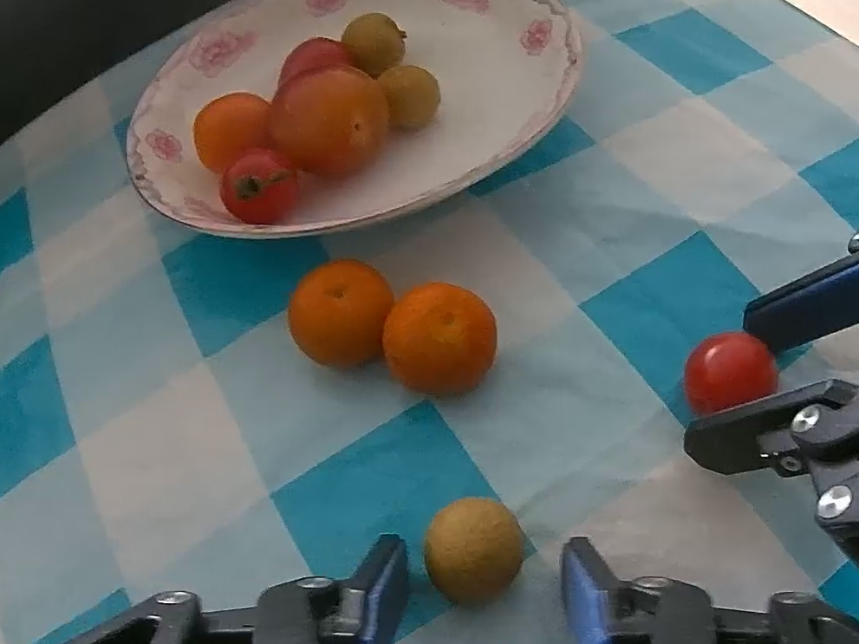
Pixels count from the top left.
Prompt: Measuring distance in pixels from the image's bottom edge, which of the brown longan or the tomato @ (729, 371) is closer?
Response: The brown longan.

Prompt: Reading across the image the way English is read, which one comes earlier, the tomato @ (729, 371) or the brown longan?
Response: The brown longan.

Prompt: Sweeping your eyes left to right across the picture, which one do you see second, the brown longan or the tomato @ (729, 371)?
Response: The tomato.

